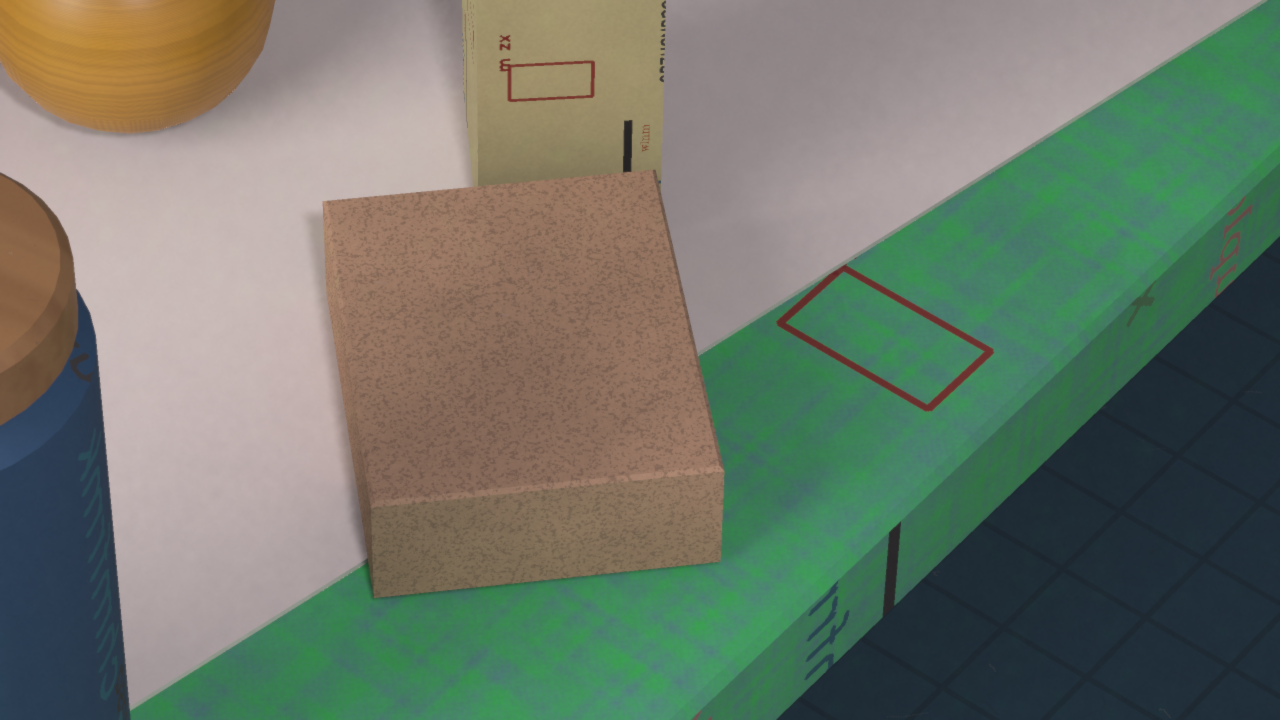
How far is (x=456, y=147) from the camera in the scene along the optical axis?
3.285 feet

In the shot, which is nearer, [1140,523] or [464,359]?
[464,359]

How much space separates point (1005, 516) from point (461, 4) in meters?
1.148

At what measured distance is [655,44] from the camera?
3.107 feet

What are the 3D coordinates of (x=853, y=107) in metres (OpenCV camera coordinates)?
(0.044, -0.052, 1.012)

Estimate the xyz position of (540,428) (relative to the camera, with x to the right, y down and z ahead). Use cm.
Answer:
(-1.9, 1.3, 90.9)

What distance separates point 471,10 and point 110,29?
2.84 inches

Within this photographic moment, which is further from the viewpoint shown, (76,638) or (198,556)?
(198,556)

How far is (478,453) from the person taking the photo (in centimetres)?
90.4

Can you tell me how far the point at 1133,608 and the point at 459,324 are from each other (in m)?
1.220

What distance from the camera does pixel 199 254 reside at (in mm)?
978

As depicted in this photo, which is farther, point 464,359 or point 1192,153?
point 1192,153

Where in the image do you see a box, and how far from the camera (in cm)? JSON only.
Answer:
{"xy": [520, 384], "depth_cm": 91.7}

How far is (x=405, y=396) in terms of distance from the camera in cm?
91.4

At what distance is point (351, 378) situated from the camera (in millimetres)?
918

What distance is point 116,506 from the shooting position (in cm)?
93.0

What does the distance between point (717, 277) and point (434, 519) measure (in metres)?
0.103

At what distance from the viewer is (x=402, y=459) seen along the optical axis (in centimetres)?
90.3
